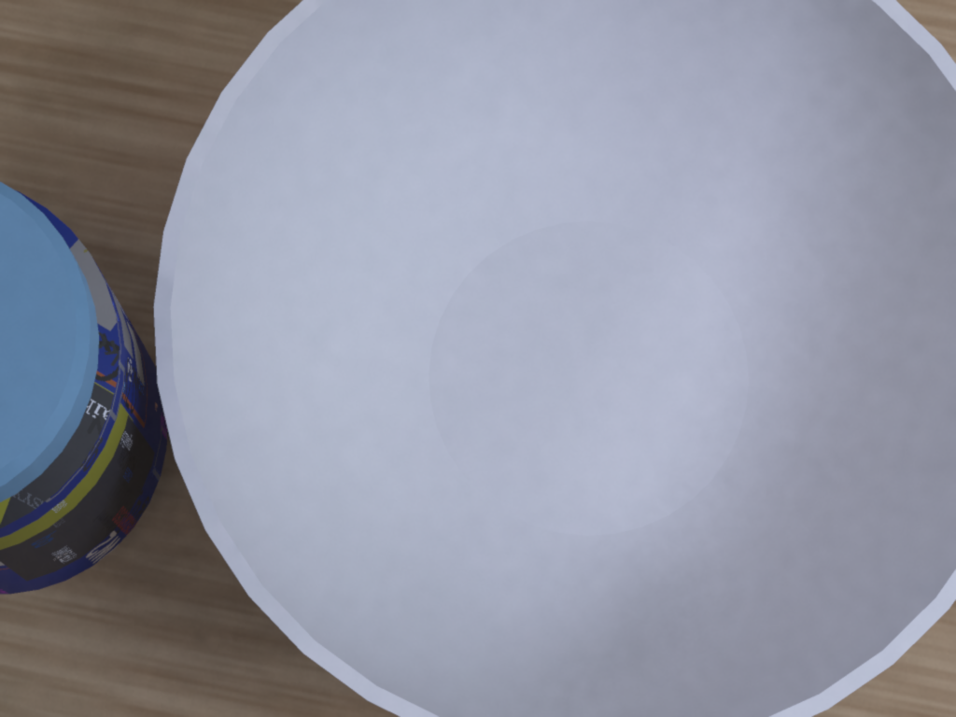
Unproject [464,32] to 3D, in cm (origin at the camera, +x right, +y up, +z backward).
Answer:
(-0.3, 6.3, -54.8)

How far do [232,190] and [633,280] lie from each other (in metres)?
0.088

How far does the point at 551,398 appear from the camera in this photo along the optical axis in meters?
0.563

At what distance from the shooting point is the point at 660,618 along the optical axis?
546 millimetres

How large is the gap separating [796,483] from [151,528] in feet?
0.422

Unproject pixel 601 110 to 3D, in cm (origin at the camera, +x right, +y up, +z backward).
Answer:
(2.5, 5.0, -56.4)

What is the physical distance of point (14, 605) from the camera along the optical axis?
0.559 meters

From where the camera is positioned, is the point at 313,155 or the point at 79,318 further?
the point at 313,155

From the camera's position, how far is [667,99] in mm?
561

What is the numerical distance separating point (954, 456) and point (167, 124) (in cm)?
17.4

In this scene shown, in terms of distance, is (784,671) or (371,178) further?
(371,178)

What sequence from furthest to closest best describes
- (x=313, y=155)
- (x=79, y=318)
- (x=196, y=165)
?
(x=313, y=155)
(x=196, y=165)
(x=79, y=318)

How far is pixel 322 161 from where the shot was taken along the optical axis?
547 mm

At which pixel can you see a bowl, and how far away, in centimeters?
(576, 348), 56.5 centimeters

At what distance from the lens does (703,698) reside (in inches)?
20.46

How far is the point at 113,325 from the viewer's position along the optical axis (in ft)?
1.588

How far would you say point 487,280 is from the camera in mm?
568

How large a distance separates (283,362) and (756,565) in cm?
10.0
